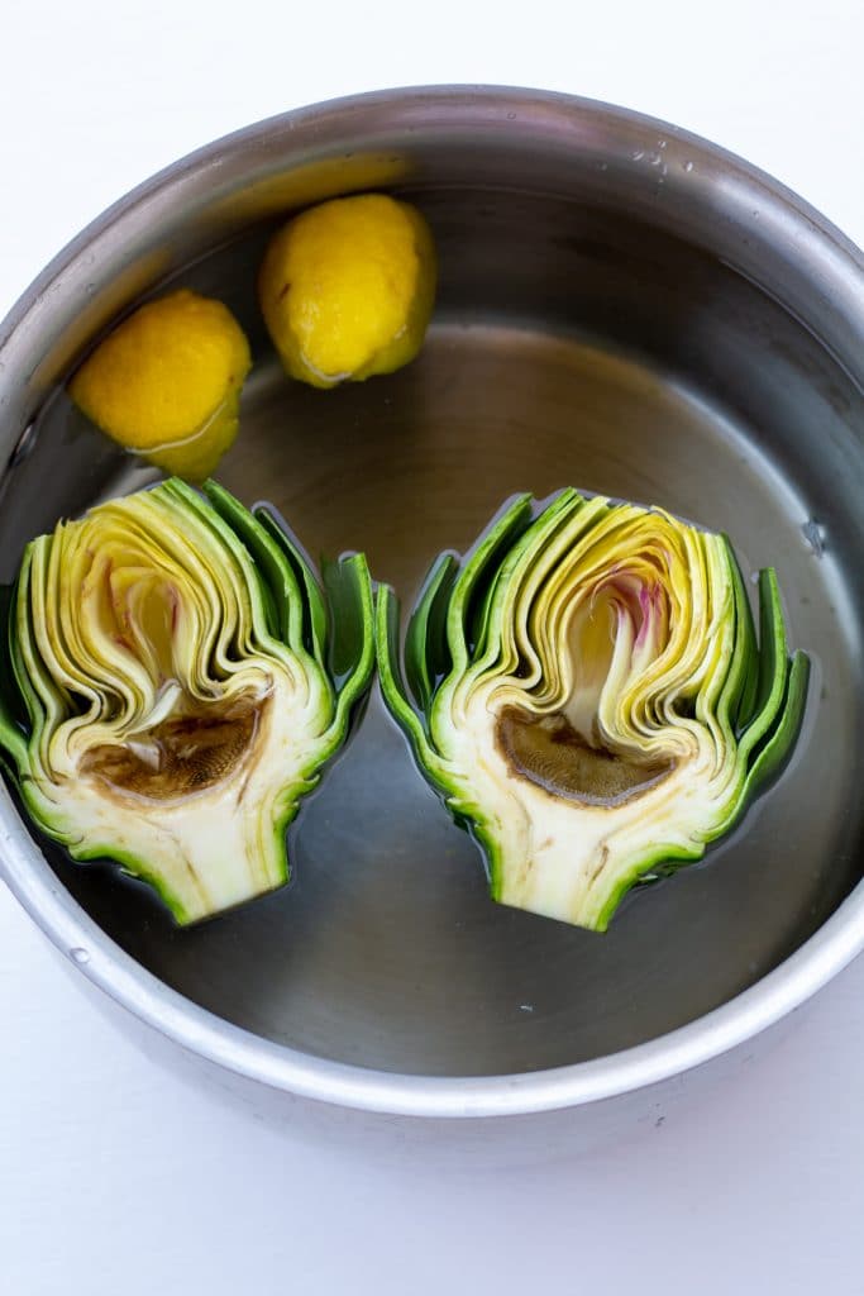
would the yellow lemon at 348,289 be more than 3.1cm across Yes.
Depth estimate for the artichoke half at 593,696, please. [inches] 22.4in.
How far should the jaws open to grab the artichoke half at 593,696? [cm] 10.2cm.
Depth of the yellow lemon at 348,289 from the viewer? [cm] 58.2cm.
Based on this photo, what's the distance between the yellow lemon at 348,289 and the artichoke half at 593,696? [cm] 11.6cm.
